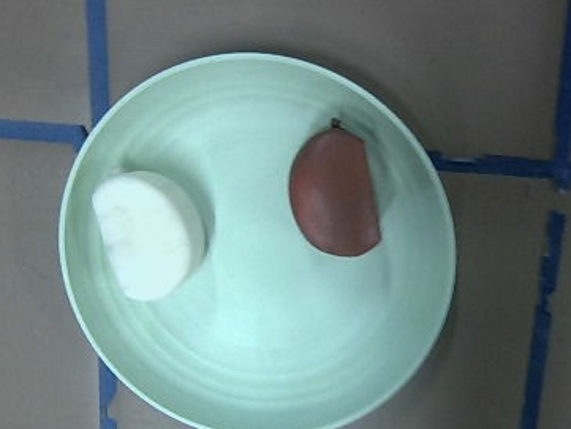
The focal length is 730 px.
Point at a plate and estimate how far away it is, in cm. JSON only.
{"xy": [285, 337], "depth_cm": 40.6}
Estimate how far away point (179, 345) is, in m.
0.40
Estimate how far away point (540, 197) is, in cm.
38.8
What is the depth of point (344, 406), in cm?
39.9
